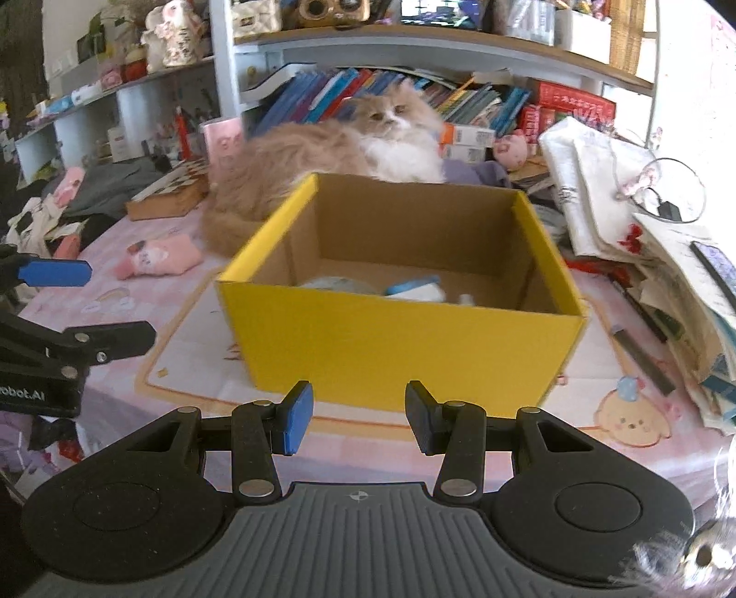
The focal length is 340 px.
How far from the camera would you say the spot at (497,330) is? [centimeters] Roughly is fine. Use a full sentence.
The spot at (497,330) is at a depth of 19 cm.
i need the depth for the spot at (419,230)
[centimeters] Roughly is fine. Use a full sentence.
Along the camera's viewing axis, the spot at (419,230) is 39 cm out.
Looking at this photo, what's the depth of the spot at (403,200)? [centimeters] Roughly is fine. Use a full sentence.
From where the picture was taken, the spot at (403,200) is about 37 cm away.
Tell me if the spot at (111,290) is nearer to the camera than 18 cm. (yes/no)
No.
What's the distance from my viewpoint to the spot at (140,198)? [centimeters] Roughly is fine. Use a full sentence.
From the lens, the spot at (140,198) is about 54 cm away.
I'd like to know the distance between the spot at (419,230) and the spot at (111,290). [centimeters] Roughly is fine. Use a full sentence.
The spot at (419,230) and the spot at (111,290) sit about 43 cm from each other.
